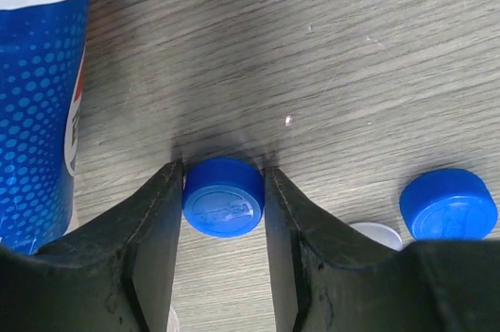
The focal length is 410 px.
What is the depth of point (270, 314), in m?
0.205
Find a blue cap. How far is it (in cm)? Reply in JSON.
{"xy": [223, 190], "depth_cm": 13.9}
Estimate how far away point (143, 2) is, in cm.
11.6
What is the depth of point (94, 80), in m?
0.132
